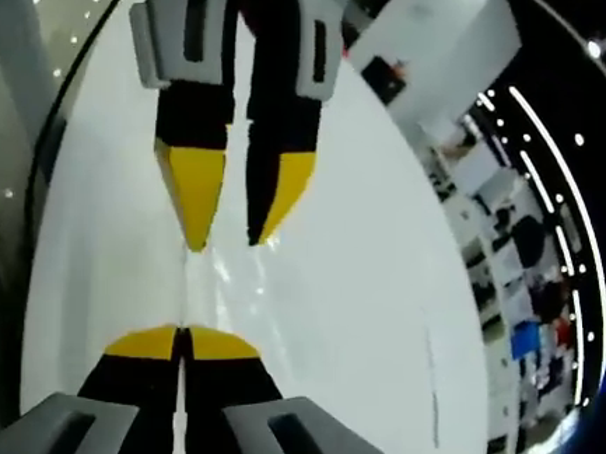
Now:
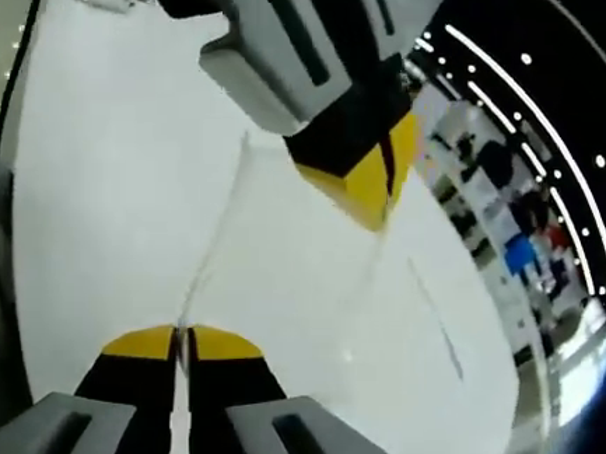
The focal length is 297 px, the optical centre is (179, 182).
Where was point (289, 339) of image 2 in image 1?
[289, 347]
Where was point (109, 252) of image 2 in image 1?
[141, 217]
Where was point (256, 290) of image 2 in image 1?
[271, 291]
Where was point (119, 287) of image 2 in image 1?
[142, 251]
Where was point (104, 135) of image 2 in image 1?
hidden
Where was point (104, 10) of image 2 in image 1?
out of view
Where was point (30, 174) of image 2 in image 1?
[83, 127]
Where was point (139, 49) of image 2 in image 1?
hidden
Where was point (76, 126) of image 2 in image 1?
[136, 95]
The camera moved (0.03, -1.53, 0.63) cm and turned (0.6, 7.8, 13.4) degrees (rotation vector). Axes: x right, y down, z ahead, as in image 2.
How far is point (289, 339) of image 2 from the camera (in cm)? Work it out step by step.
Same point in image 1: (289, 347)
Lens distortion: too large to triangulate
Depth ≈ 22.8 cm
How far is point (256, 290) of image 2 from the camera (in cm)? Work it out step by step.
Same point in image 1: (271, 291)
Lens distortion: too large to triangulate
Depth ≈ 25.5 cm
